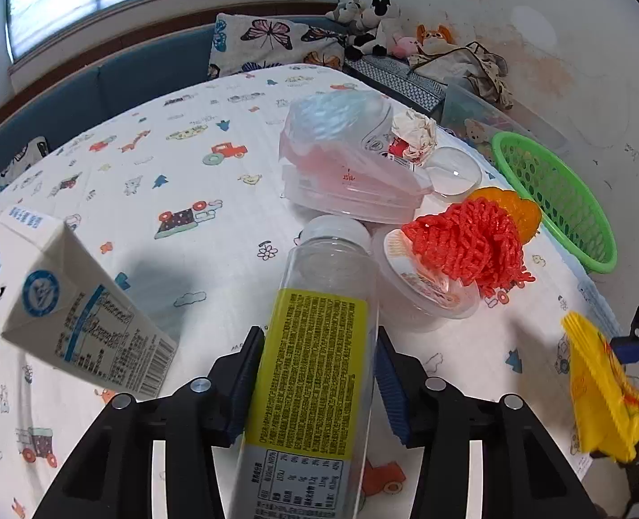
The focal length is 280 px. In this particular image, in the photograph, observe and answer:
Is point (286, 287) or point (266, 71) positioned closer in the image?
point (286, 287)

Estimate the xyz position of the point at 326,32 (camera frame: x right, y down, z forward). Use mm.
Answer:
(37, -1024, 934)

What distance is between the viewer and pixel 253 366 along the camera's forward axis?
91 millimetres

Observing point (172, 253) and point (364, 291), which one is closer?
point (364, 291)

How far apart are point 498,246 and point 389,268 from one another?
0.073 meters

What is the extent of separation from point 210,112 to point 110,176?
15.6 centimetres

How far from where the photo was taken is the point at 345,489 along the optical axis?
0.062m

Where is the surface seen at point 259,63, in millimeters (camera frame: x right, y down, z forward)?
(-228, -763, 861)

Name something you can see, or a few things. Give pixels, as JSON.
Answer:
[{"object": "clear bottle", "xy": [316, 361]}, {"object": "milk carton", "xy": [73, 317]}]

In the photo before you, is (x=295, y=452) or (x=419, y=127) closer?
(x=295, y=452)

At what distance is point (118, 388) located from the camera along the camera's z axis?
87 mm

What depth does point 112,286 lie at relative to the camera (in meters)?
0.082

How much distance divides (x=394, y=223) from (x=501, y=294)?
0.106 m

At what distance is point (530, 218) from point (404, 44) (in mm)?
1163

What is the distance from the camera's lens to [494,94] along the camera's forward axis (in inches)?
28.76

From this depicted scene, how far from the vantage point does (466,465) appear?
0.044 meters

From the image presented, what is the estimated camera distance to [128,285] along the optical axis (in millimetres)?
158

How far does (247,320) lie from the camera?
0.153 metres
